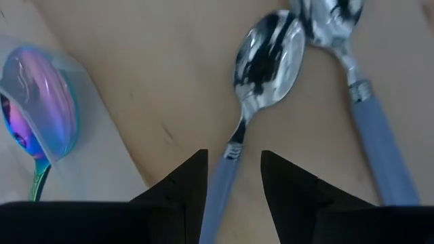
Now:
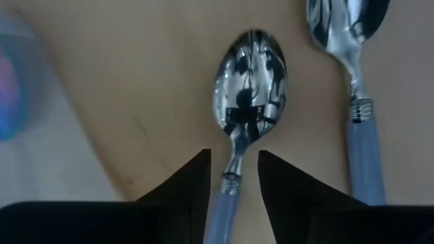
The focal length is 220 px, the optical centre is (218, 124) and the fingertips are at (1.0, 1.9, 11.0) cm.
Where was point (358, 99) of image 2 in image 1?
[355, 82]
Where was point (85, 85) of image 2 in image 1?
[124, 103]
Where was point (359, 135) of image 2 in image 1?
[364, 111]
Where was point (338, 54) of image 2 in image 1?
[327, 45]
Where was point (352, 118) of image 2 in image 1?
[355, 100]
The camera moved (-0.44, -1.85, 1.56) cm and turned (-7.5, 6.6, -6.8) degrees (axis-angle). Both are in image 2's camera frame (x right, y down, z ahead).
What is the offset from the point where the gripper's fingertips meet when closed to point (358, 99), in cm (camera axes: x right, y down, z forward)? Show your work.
Match in image 1: (355, 82)
Lens distortion: small
With the camera's turn undone = (355, 82) rotated by (7.5, -6.6, 6.8) degrees = (331, 70)
Shift in y = 70 - 99 = -29 px
Pixels from centre = 70 - 124 = -54 px
Depth = (focal length * move down - pixels from centre * move ahead) / shift = (220 * (-1.85) - (-54) * 1.56) / (-29) = (-407 - (-84.24)) / (-29) = -322.76 / (-29) = 11.1 cm
Right of the camera = (x - centre x) * depth / focal length = (358 - 218) * 11.1 / 220 = 7.1 cm
Down from the camera = (y - centre y) * depth / focal length = (99 - 124) * 11.1 / 220 = -1.3 cm
From the fingertips = (right, down, depth) - fingertips = (7.1, -1.3, 11.1) - (1.0, 1.9, 11.0) = (6.1, -3.2, 0.1) cm
If I closed now, would that point be between the fingertips? no
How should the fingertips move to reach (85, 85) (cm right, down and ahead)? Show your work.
Match in image 1: (124, 103)
Lens distortion: small
With the camera's turn undone = (124, 103) rotated by (7.5, -6.6, 6.8) degrees = (95, 58)
Shift in y = 58 - 85 = -27 px
Pixels from centre = 58 - 124 = -66 px
Depth = (focal length * move down - pixels from centre * move ahead) / shift = (220 * (-1.85) - (-66) * 1.56) / (-27) = (-407 - (-102.96)) / (-27) = -304.04 / (-27) = 11.3 cm
Right of the camera = (x - centre x) * depth / focal length = (85 - 218) * 11.3 / 220 = -6.8 cm
Down from the camera = (y - centre y) * depth / focal length = (85 - 124) * 11.3 / 220 = -2.0 cm
From the fingertips = (right, down, depth) - fingertips = (-6.8, -2.0, 11.3) - (1.0, 1.9, 11.0) = (-7.8, -3.9, 0.3) cm
If I closed now, would that point be between the fingertips? no
